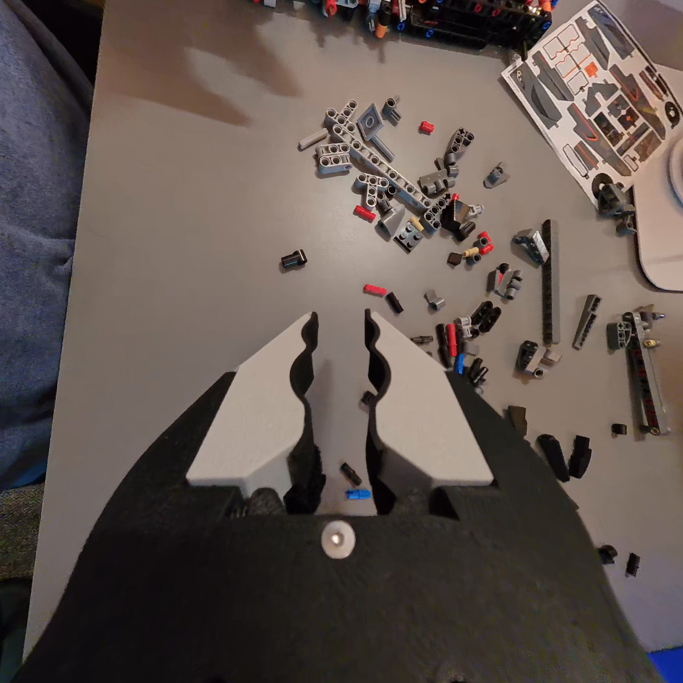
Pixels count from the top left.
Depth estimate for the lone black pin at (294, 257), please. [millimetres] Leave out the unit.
185
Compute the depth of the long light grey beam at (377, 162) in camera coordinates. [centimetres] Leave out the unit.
20.3
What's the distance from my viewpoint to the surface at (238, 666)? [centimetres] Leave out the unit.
3.7
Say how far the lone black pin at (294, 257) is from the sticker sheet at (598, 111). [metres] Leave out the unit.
0.319
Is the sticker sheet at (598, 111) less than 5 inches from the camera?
No.
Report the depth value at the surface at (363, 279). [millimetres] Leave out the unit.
202
